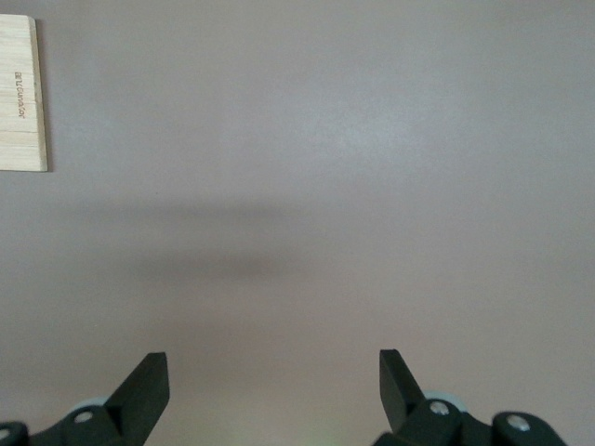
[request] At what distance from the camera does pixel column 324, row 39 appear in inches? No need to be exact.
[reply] Roughly 22 in.
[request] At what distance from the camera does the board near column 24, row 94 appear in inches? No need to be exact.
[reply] Roughly 22 in.
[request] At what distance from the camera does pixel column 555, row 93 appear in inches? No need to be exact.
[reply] Roughly 23 in.
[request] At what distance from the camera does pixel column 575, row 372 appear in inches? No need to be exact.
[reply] Roughly 26 in.
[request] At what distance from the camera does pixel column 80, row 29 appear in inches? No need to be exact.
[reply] Roughly 22 in.
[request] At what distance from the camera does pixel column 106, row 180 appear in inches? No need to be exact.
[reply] Roughly 24 in.
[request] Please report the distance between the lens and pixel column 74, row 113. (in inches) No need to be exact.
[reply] About 23 in from the camera.
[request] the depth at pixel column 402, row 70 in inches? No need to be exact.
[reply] Pixel column 402, row 70 sits about 23 in away.
